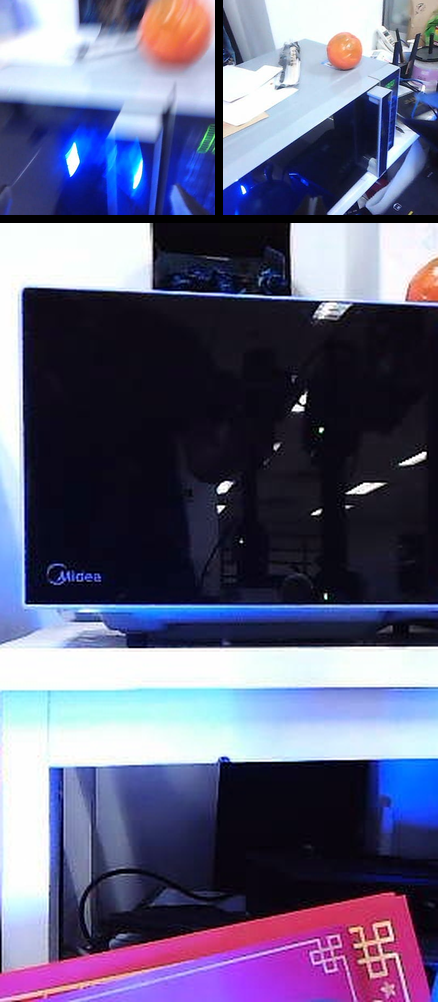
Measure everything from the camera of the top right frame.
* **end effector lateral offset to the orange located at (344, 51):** right: 2 centimeters
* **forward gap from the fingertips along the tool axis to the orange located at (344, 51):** 42 centimeters
